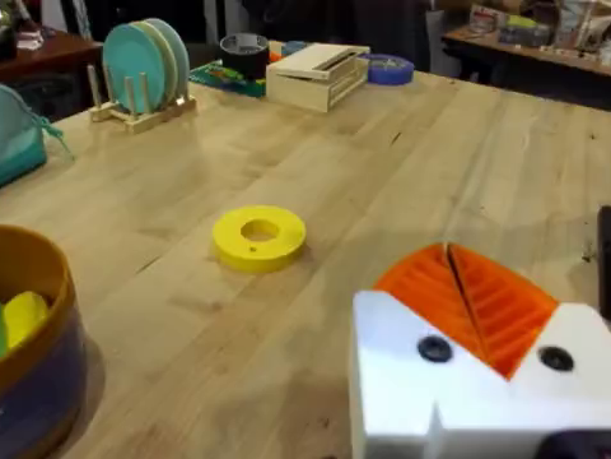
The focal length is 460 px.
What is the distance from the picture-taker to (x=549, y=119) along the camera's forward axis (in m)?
0.752

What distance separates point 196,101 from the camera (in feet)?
2.474

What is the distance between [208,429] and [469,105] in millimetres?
689

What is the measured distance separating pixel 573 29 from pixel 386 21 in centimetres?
67.4

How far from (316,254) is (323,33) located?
1.381 m

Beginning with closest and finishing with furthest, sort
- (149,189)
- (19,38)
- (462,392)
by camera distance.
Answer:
(462,392) → (149,189) → (19,38)

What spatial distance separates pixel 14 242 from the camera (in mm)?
308

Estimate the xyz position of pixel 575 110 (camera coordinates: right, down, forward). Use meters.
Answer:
(0.476, -0.209, 0.790)

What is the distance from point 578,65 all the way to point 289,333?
1640mm

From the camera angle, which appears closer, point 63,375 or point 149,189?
point 63,375

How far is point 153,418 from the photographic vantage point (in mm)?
306

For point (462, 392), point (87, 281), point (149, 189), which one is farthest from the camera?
point (149, 189)

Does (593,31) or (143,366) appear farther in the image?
(593,31)

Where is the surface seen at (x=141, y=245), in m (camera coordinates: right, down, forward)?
(-0.155, 0.015, 0.451)

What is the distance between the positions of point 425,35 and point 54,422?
1.728 meters

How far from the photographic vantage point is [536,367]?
10.8 centimetres

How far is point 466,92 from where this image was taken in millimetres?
841

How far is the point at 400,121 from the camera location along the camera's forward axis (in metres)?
0.721

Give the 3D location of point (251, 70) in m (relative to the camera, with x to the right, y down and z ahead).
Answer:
(-0.091, -0.269, 0.799)

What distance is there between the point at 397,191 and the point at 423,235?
8.6 centimetres

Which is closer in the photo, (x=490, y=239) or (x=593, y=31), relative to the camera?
(x=490, y=239)

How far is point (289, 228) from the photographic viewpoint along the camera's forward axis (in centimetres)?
45.5

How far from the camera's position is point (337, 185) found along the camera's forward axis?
0.556 m
